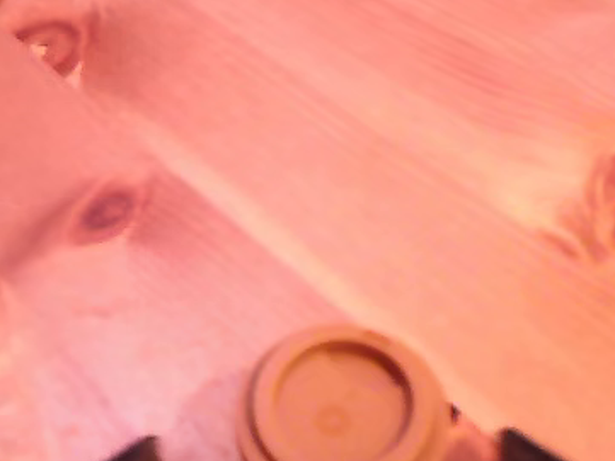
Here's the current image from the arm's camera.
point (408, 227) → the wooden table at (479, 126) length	3.8cm.
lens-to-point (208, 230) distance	16.5cm.
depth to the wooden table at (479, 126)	18.8cm.
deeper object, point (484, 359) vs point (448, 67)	Point (448, 67).
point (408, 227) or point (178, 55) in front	Point (408, 227).
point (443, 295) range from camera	15.4cm.
